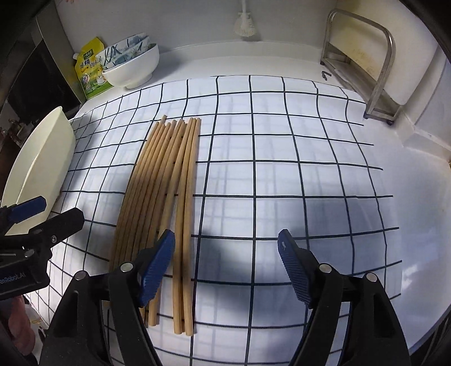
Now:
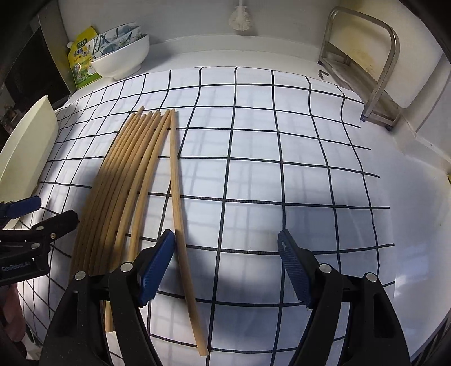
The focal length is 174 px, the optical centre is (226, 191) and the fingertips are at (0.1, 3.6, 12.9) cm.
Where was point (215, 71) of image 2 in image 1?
[231, 80]
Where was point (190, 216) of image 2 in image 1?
[225, 212]
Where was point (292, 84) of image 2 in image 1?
[301, 89]
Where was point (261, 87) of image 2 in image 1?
[274, 94]
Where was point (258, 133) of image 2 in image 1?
[276, 137]
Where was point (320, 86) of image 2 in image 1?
[325, 90]
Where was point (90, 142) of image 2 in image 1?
[114, 151]
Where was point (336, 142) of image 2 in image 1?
[343, 140]
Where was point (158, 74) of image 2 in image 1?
[175, 83]
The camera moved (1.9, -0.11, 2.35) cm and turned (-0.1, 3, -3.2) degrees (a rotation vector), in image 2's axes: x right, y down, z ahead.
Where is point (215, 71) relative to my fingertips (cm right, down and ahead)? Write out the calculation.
Same point in image 1: (231, 80)
Lens distortion: too large to triangulate
Depth by eye ≈ 18.7 cm
Right of the camera ≈ -1.4 cm
Down from the camera ≈ -15.7 cm
From the fingertips = (right, down, depth) − fingertips = (-1.4, -15.7, 18.7) − (0.1, 3.6, 12.9) = (-1.5, -19.3, 5.8) cm
Is that point where the fingertips would close? no
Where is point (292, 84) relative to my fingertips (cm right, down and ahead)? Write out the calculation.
Same point in image 1: (301, 89)
Lens distortion: too large to triangulate
Depth by eye ≈ 17.4 cm
Right of the camera ≈ 8.2 cm
Down from the camera ≈ -13.4 cm
From the fingertips = (right, down, depth) − fingertips = (8.2, -13.4, 17.4) − (0.1, 3.6, 12.9) = (8.1, -17.0, 4.5) cm
Is that point where the fingertips would close? no
